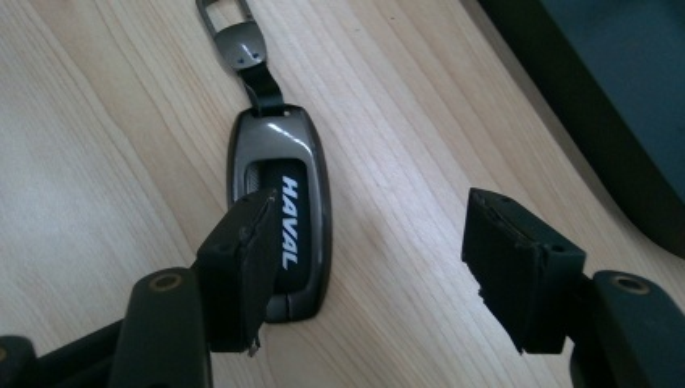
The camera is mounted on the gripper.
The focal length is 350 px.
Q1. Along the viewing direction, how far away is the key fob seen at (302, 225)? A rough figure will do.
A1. 0.14 m

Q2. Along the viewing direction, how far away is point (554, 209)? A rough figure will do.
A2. 0.17 m

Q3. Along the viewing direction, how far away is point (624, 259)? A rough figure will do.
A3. 0.17 m

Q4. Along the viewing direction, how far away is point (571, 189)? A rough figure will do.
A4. 0.17 m

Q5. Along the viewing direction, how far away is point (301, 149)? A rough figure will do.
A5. 0.14 m

